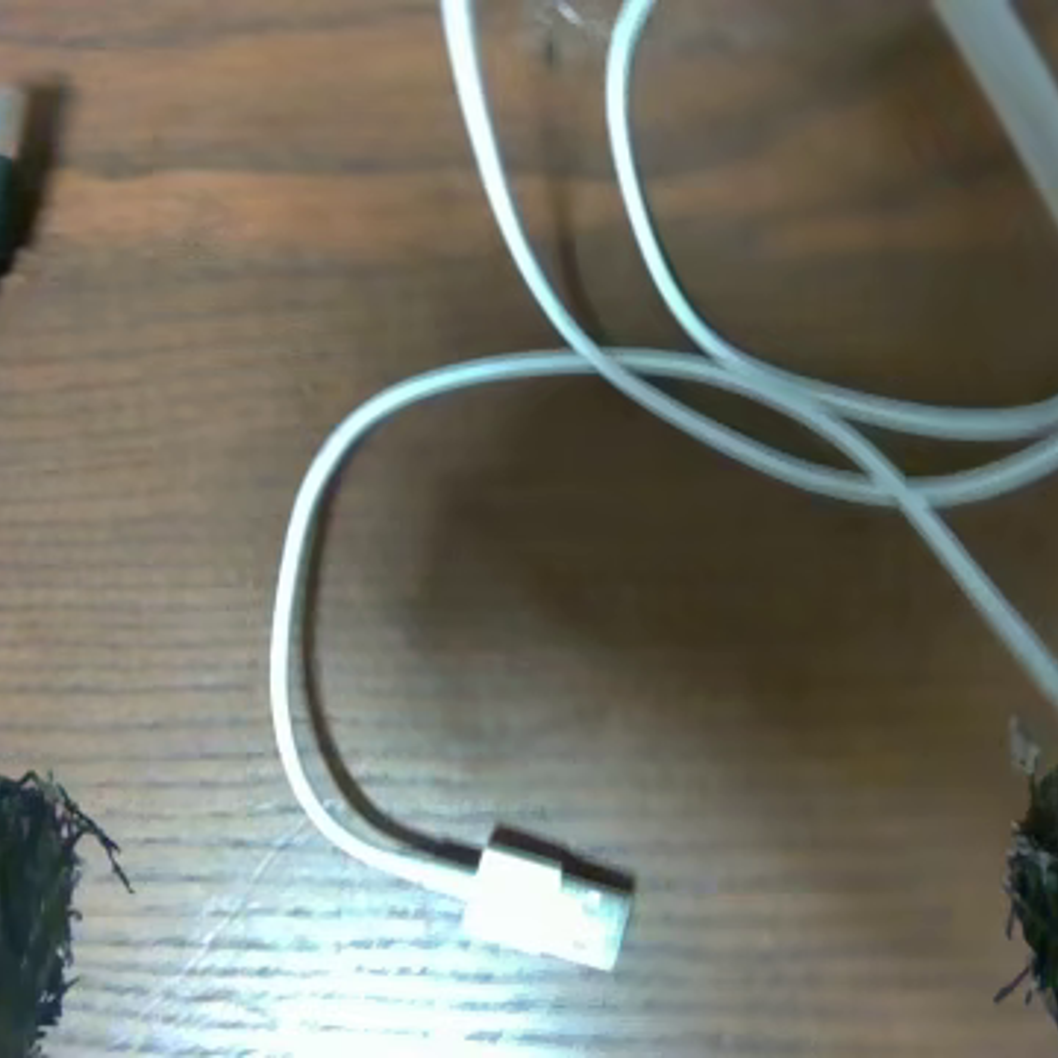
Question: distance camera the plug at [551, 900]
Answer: About 15.9 centimeters

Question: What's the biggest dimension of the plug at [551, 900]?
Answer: About 2.6 centimeters

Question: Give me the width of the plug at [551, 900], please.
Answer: About 1.7 centimeters

